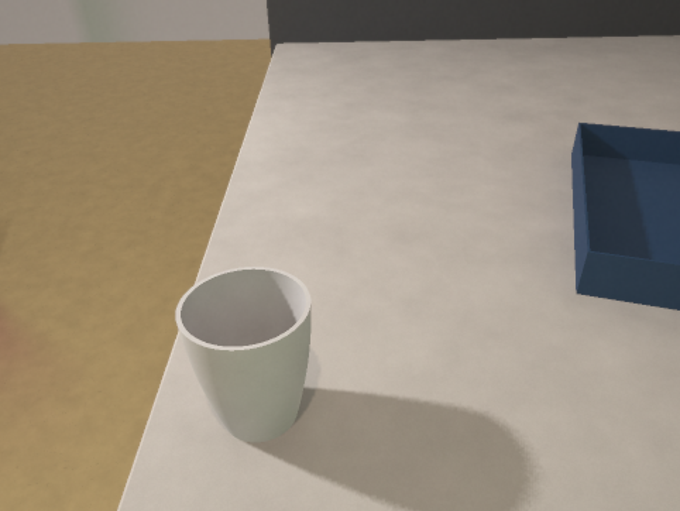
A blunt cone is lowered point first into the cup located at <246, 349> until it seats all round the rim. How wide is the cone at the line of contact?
5 centimeters

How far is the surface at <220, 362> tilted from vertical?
3 degrees

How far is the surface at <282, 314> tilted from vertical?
6 degrees

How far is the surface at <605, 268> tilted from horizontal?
90 degrees

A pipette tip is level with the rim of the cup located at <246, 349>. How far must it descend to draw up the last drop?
7 centimeters

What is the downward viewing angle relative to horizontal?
33 degrees

